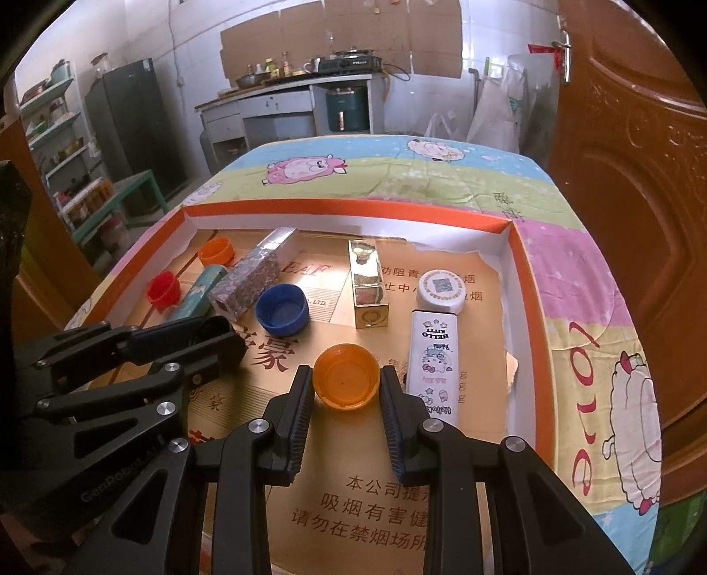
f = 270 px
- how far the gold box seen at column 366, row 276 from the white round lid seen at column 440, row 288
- 4.3 cm
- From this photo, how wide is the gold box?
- 1.8 cm
